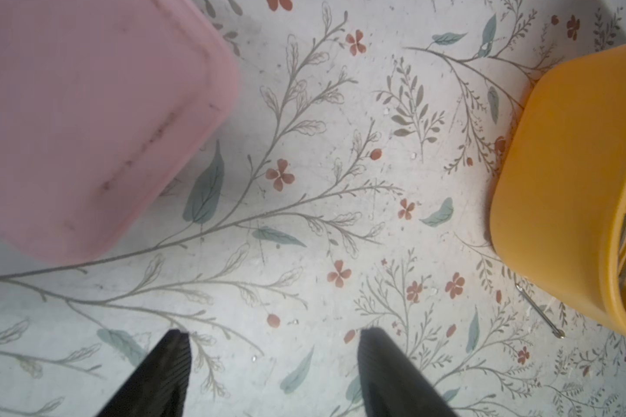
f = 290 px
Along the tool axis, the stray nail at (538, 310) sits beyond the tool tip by 98 millimetres.
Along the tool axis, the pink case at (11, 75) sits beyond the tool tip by 20 millimetres.
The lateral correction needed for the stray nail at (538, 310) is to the right.
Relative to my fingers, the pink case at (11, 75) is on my left.
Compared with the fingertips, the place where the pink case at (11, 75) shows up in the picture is higher.
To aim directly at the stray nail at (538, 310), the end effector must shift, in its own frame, down.
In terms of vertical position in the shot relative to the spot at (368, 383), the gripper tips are further up.
